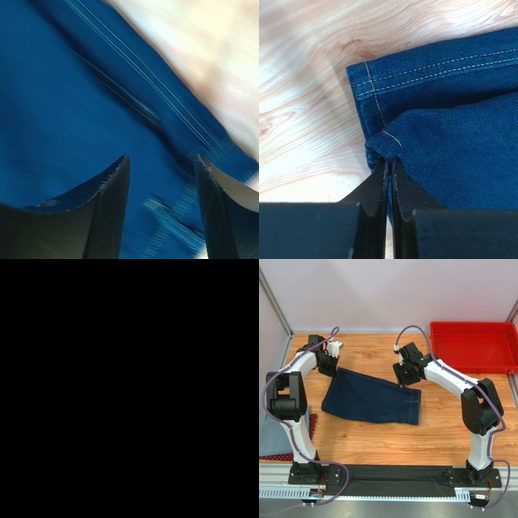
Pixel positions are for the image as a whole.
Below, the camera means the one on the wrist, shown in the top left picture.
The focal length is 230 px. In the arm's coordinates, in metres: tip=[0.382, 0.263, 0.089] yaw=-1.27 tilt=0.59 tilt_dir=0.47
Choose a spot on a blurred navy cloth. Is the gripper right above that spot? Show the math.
Blurred navy cloth: pixel (18, 97)
Going straight down, the gripper lands at: (172, 125)
Gap right in the image ≈ -0.142 m
Gap up in the image ≈ 0.025 m
Image right, in the arm's axes = (cos(yaw), sin(yaw)) = (cos(-1.27), sin(-1.27)) = (0.296, -0.955)
Image up, in the arm's axes = (-sin(yaw), cos(yaw)) = (0.955, 0.296)
Move = gap right * image right + gap up * image up = -0.142 * (0.296, -0.955) + 0.025 * (0.955, 0.296) = (-0.018, 0.143) m
Goal = tip + move = (0.382, 0.263) + (-0.018, 0.143) = (0.364, 0.406) m
Length of the move = sqrt((-0.018)^2 + 0.143^2) = 0.144 m
Lined up (within 0.02 m)? 0.144 >= 0.02, so no
